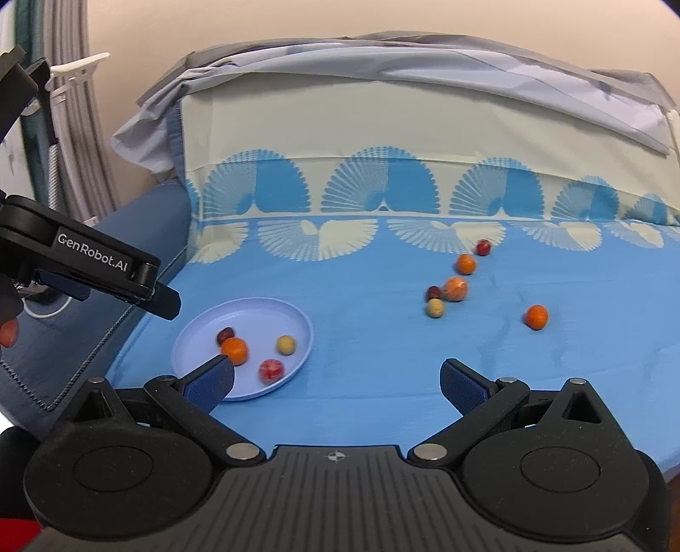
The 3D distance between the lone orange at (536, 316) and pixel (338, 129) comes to 56 centimeters.
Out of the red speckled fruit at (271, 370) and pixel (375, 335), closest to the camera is the red speckled fruit at (271, 370).
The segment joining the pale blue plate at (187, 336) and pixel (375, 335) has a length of 27 centimeters.
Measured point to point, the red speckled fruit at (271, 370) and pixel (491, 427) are 33 centimeters apart.
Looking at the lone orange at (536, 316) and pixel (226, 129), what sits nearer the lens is the lone orange at (536, 316).
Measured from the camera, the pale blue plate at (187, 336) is 43 centimeters away.
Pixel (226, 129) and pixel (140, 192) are 54 centimeters apart.
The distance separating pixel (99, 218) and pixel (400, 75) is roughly 102 centimeters.
